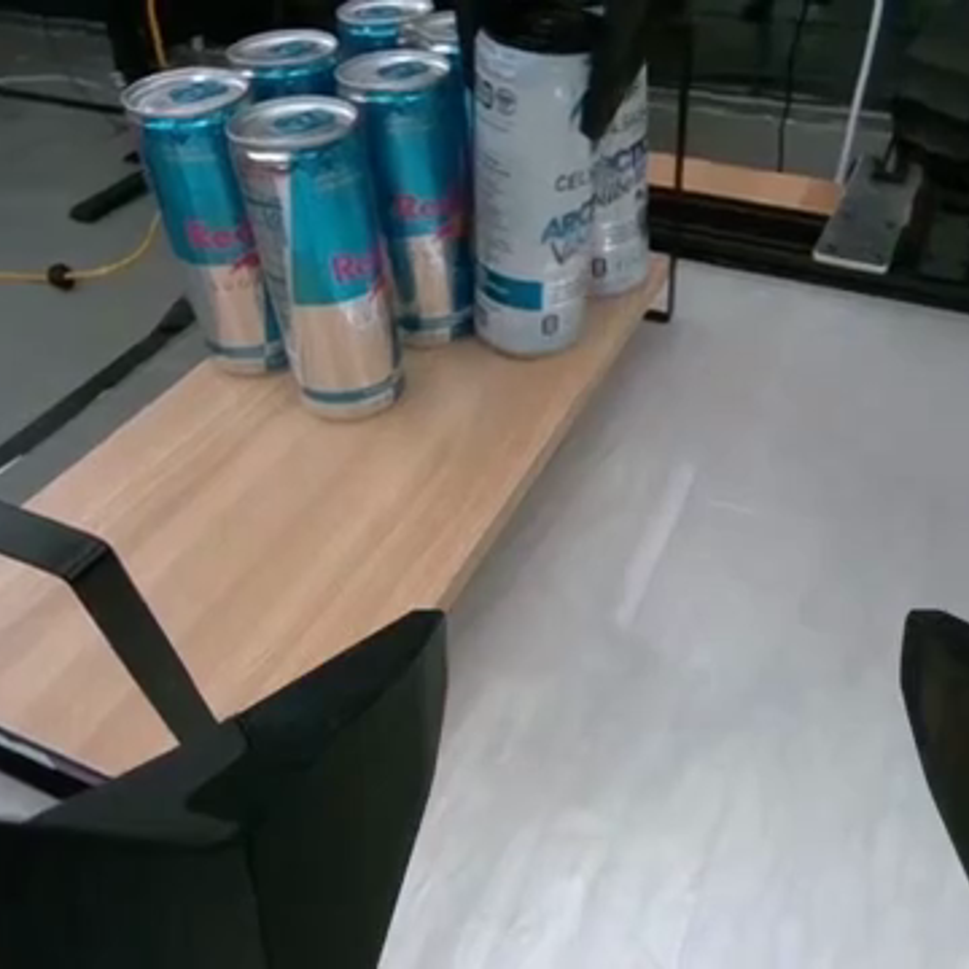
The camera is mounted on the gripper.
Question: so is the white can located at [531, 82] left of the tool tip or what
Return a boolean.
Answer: True

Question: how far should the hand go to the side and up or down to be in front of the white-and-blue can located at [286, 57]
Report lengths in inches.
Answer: 6.0 inches to the left, 4.3 inches up.

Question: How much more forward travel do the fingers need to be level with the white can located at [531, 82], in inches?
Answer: About 11.3 inches.

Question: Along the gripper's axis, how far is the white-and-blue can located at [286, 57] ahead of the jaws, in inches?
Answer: About 13.9 inches.

